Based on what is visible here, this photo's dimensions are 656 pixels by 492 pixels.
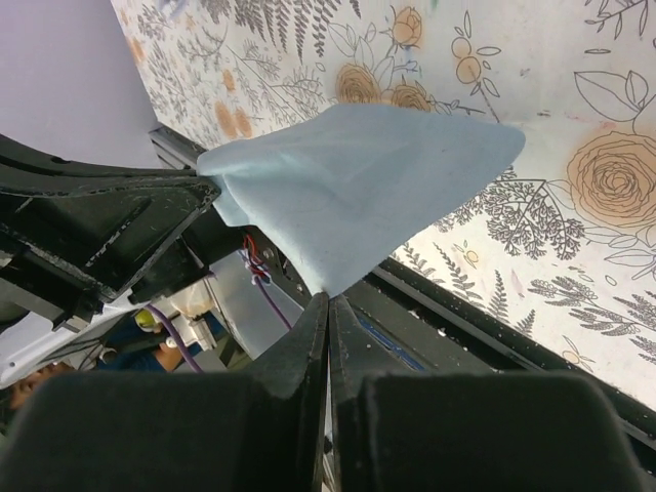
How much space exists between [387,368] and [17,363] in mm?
500

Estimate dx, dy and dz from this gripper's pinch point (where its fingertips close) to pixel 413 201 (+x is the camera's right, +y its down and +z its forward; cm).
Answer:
(3.4, -3.8, 0.7)

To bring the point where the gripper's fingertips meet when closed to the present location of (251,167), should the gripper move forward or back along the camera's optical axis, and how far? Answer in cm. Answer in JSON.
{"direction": "forward", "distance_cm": 4.0}

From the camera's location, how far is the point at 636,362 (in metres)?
0.184

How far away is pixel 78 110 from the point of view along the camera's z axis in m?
0.616

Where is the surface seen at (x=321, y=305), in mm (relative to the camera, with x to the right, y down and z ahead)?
(-3, 17, 124)

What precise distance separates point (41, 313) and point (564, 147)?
252 mm

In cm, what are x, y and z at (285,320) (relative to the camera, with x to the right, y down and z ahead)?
(-6.5, 9.8, 56.2)

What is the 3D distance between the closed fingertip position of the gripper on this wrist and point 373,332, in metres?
0.244

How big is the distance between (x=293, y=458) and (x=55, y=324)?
19.4 cm

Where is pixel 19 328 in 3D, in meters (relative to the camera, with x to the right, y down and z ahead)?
(-0.334, 0.084, 0.424)

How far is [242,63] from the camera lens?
330 millimetres

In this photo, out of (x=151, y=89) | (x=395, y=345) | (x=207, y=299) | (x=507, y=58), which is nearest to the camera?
(x=507, y=58)

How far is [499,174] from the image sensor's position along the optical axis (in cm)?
17.3

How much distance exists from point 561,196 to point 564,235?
1.9 cm

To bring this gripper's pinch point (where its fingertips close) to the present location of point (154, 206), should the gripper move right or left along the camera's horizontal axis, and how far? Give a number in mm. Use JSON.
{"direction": "left", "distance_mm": 93}

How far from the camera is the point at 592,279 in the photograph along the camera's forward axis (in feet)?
0.593

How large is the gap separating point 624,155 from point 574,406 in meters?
0.153

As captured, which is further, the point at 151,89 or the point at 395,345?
the point at 151,89

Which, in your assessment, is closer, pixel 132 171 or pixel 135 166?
pixel 132 171

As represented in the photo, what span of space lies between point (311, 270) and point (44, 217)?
144 millimetres

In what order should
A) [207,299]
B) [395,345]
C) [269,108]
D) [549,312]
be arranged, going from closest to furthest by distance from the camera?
[549,312]
[269,108]
[395,345]
[207,299]

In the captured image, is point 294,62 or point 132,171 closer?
point 132,171

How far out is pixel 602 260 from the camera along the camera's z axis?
173 mm

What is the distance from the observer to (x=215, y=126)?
1.454 feet

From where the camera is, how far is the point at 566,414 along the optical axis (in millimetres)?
31

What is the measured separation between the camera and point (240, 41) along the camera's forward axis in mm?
316
